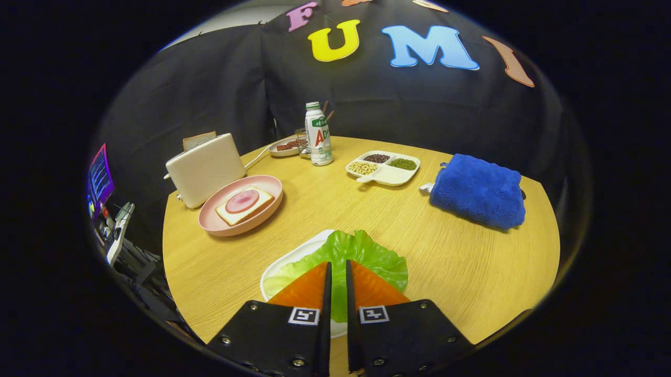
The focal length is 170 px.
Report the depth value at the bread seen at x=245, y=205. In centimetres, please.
30.3 cm
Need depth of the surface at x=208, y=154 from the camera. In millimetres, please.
342 mm
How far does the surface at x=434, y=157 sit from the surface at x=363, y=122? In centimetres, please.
36.3 cm
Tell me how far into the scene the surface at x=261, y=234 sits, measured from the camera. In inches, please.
10.1 in
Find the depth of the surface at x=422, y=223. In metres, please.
0.232 m
